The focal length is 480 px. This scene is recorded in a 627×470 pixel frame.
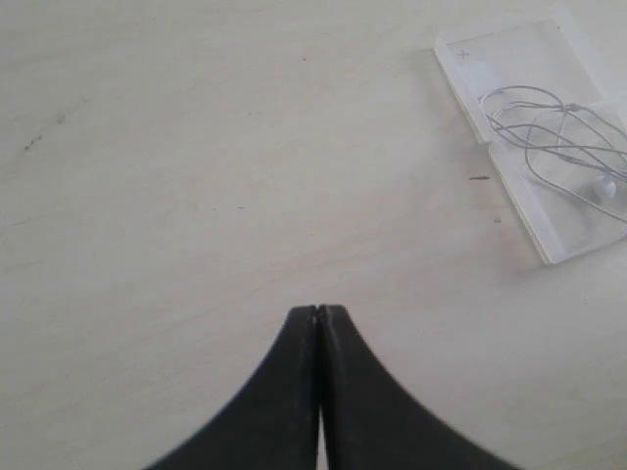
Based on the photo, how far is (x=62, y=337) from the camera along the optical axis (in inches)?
10.88

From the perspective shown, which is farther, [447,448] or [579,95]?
[579,95]

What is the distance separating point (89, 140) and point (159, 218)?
0.076 meters

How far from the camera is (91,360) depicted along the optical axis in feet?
0.893

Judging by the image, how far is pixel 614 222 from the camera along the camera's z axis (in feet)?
1.052

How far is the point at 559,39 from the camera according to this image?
37.8 centimetres

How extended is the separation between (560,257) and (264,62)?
0.243m

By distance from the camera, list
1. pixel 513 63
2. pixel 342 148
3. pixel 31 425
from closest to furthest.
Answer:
pixel 31 425
pixel 342 148
pixel 513 63

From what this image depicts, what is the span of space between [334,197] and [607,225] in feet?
0.590

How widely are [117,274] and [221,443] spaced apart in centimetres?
25.0

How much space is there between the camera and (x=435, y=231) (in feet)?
1.024

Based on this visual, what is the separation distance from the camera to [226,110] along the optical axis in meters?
0.340

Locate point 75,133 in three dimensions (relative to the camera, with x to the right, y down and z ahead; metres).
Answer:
(-0.158, -0.053, 0.327)

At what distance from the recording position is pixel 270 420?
70 millimetres

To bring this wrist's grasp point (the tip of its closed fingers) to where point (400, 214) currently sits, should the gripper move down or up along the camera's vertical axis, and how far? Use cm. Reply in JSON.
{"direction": "up", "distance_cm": 3.1}

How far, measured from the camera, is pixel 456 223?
31.5 centimetres

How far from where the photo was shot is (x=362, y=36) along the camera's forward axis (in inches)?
14.61

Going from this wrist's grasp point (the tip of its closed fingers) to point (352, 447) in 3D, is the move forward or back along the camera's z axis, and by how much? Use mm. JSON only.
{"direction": "back", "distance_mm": 58}

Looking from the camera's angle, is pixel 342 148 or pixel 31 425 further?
pixel 342 148

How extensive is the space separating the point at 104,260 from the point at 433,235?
205mm

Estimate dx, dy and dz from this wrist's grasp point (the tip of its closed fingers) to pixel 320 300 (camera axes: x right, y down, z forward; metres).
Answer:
(0.004, 0.021, 0.172)

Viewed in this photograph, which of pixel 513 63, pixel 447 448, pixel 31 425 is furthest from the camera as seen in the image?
pixel 513 63

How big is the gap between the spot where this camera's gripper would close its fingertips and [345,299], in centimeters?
17.5

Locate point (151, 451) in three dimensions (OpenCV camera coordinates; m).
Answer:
(-0.084, 0.126, 0.257)

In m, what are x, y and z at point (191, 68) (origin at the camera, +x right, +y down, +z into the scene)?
(-0.087, -0.106, 0.352)

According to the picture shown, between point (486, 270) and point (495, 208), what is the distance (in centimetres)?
4.5

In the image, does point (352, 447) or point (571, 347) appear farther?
point (571, 347)
